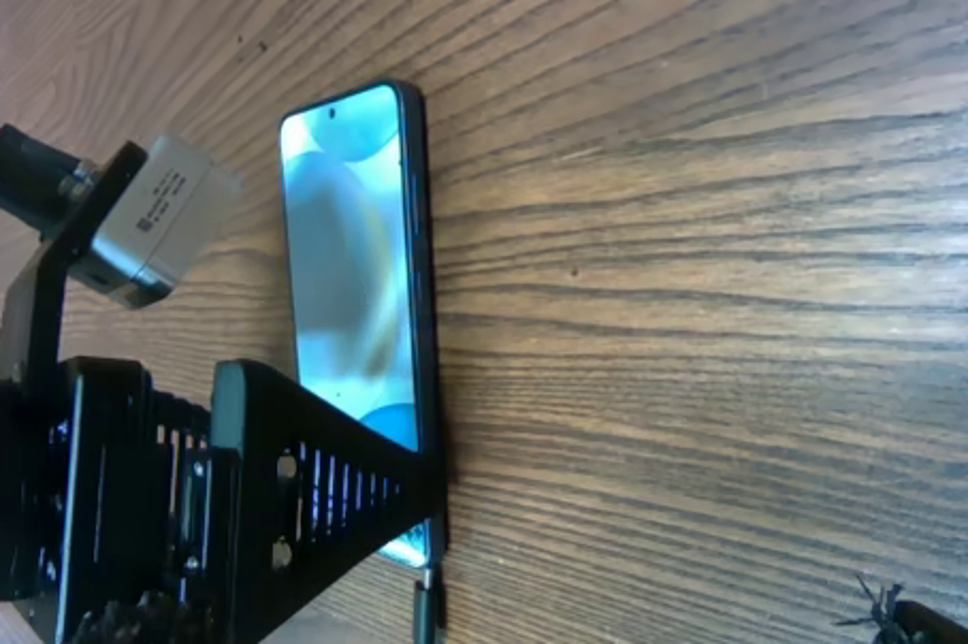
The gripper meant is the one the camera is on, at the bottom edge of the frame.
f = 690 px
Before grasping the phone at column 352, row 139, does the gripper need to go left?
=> yes
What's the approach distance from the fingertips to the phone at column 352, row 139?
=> 0.163 m
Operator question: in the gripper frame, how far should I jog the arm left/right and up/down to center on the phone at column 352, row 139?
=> left: 0.063 m / up: 0.049 m
